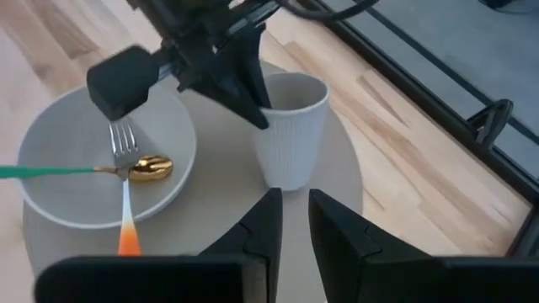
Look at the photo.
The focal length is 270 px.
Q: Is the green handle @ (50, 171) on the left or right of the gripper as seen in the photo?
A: left
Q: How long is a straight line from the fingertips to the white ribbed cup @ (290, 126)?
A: roughly 13.2 cm
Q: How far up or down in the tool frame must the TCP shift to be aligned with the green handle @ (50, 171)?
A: 4.6 cm down
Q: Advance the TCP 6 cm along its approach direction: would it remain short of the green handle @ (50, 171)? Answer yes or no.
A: yes
